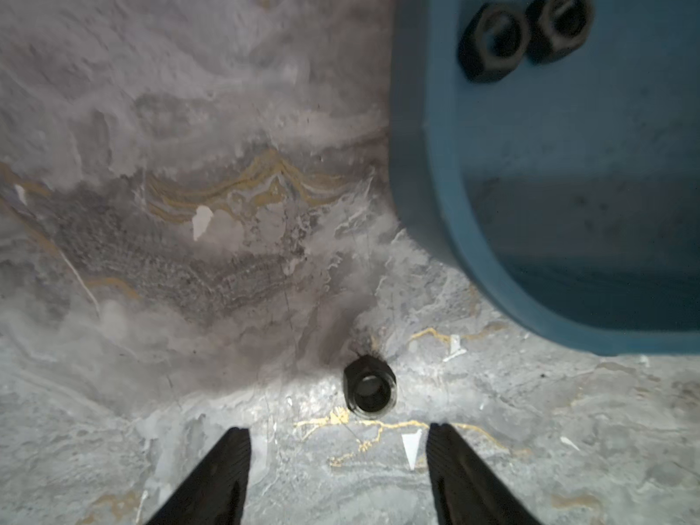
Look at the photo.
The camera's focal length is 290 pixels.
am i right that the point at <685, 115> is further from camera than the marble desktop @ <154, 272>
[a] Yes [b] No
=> a
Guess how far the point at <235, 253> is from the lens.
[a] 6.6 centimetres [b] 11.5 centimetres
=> b
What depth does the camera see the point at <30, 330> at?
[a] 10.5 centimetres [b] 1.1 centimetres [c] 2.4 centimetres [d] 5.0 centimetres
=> a
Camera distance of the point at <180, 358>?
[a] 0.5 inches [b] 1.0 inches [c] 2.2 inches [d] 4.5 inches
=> d
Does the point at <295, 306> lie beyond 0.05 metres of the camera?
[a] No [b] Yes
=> b
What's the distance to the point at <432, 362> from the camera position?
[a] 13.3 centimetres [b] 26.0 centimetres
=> a
